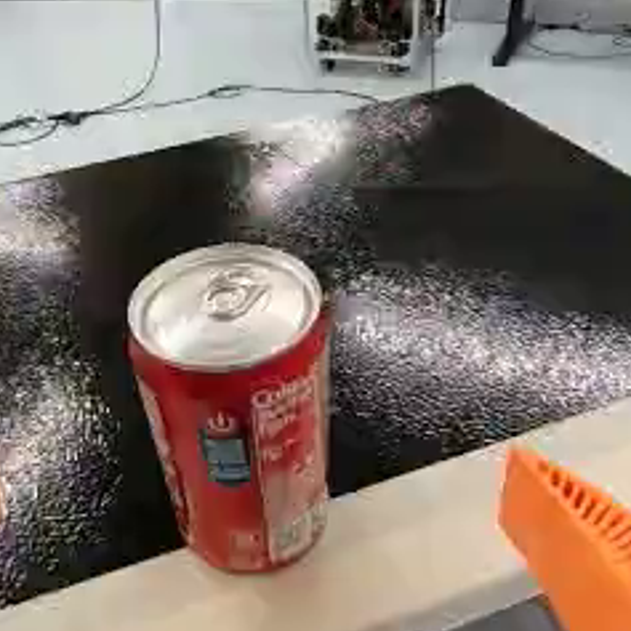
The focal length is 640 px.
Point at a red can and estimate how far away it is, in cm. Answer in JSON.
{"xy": [224, 318], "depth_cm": 17.1}
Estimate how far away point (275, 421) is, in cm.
17.2
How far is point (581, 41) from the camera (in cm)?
296.7
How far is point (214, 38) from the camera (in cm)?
335.5
